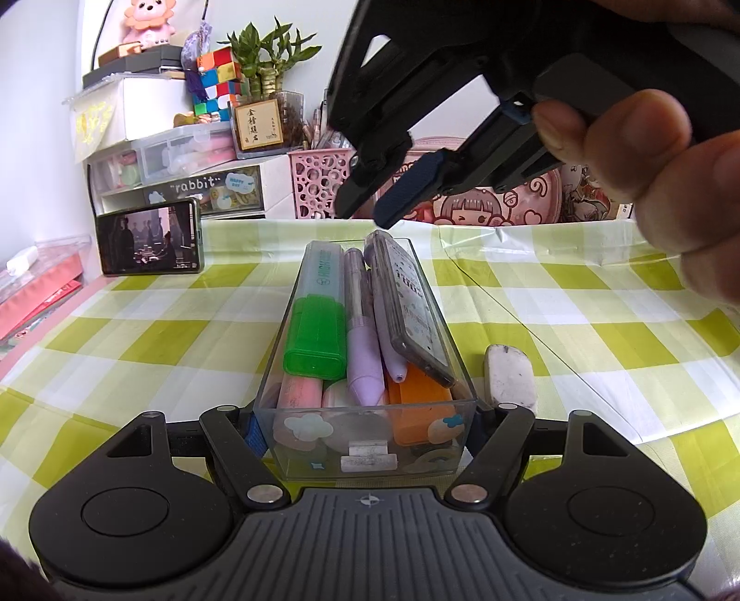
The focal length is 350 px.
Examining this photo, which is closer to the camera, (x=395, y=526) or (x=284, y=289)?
(x=395, y=526)

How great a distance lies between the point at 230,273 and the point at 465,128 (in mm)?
333

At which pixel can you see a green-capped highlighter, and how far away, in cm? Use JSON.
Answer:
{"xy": [319, 315], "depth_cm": 13.6}

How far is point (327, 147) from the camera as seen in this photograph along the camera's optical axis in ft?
1.179

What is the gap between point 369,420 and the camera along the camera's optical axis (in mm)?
101

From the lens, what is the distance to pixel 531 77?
0.071 m

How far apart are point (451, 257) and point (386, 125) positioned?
21.6 cm

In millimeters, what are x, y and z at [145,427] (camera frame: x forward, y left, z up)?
(78, 63, -33)

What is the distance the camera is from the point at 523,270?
0.948 ft

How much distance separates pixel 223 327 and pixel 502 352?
0.587 ft

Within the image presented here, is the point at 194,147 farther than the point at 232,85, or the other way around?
the point at 232,85

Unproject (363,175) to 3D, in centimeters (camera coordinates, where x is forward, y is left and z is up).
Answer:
(13.6, 0.2, 5.6)

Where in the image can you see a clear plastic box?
(366, 444)

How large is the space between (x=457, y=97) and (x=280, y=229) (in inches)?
11.08

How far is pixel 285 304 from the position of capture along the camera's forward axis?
9.81 inches

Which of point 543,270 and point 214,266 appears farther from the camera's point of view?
point 214,266

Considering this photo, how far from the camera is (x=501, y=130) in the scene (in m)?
0.119

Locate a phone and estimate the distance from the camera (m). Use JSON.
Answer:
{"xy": [148, 238], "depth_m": 0.305}

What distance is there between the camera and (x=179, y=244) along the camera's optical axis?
0.303m

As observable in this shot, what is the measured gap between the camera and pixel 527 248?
317 millimetres

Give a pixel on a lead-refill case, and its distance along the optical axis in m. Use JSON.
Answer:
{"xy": [410, 305], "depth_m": 0.129}

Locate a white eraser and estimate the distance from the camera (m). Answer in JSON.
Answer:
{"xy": [509, 375], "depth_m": 0.157}
